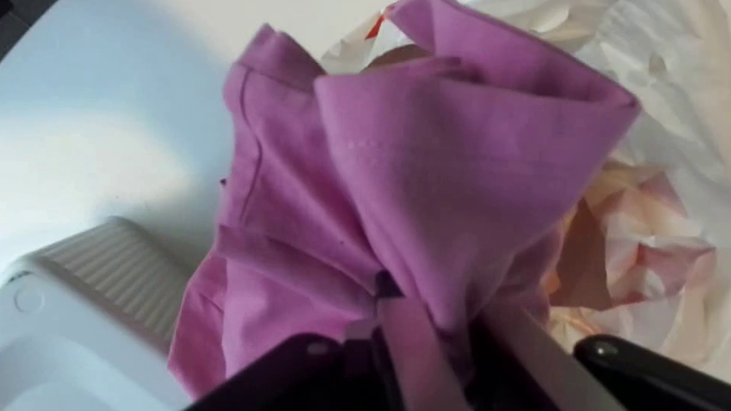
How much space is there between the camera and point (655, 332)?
13.73 inches

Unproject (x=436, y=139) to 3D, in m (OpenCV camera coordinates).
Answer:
(0.015, -0.014, 0.125)

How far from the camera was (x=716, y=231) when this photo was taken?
384mm

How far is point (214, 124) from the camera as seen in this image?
0.427 meters

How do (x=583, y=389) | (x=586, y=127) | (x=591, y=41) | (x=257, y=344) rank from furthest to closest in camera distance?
(x=591, y=41) → (x=257, y=344) → (x=586, y=127) → (x=583, y=389)

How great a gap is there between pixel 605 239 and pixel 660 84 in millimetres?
132

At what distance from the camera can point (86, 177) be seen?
0.413 metres

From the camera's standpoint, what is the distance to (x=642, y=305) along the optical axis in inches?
14.46

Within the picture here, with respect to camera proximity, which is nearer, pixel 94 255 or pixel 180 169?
pixel 94 255

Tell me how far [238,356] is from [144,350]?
131 millimetres

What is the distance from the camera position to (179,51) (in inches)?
16.60

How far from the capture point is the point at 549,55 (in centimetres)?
13.6

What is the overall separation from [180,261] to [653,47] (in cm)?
33.9

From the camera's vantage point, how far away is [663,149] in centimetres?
40.1

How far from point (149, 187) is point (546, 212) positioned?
358mm

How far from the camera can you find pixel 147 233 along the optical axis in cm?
42.1

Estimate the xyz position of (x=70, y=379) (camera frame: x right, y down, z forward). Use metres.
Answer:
(-0.146, 0.086, 0.265)

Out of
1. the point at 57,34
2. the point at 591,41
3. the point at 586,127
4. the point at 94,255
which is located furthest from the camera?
the point at 57,34

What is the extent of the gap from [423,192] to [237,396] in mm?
58

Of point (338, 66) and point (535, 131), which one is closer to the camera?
point (535, 131)

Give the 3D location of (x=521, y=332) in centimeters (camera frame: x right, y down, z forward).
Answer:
(3.4, 2.8, 12.5)

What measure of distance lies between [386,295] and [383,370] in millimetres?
36

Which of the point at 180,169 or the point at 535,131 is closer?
the point at 535,131
